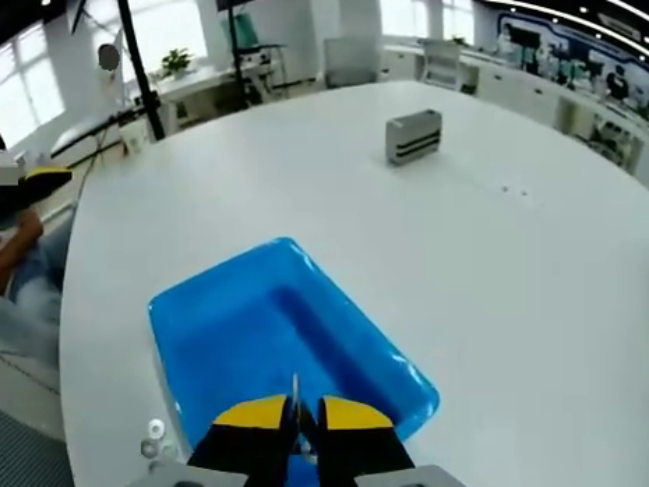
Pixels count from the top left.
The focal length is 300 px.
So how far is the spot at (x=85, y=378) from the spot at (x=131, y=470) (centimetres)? 10.3 centimetres
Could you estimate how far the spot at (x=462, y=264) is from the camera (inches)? 10.5 inches
